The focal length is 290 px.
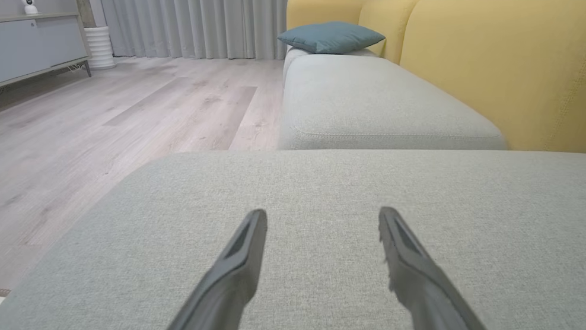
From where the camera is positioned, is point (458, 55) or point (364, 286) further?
point (458, 55)

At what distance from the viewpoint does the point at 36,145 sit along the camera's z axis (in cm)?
142.5

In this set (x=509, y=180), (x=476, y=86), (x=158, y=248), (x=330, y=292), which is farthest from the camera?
(x=476, y=86)

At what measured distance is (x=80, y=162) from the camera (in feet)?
4.162

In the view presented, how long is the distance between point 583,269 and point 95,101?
2456 mm

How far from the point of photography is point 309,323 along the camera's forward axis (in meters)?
0.209

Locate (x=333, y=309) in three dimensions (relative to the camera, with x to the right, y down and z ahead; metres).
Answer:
(0.032, 0.114, 0.216)

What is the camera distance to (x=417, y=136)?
2.142 ft

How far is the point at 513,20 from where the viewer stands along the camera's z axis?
73.6 centimetres

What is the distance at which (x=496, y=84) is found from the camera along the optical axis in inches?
30.50

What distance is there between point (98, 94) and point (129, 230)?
231.0 centimetres

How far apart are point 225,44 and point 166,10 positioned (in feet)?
2.289

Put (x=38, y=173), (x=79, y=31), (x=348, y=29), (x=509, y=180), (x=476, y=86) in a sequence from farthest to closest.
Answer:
(x=79, y=31) > (x=348, y=29) > (x=38, y=173) > (x=476, y=86) > (x=509, y=180)

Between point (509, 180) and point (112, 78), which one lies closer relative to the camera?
point (509, 180)

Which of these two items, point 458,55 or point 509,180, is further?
point 458,55

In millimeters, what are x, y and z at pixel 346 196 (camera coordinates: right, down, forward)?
(65, 39, 346)

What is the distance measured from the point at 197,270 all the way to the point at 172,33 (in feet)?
12.839

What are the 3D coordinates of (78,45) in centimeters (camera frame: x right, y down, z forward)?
(-175.4, -97.8, 257.3)

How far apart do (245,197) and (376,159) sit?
217 mm

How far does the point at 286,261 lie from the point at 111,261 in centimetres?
16.6

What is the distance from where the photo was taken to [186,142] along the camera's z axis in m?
1.449

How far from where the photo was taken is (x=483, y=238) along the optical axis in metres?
0.272

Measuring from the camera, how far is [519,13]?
28.28 inches
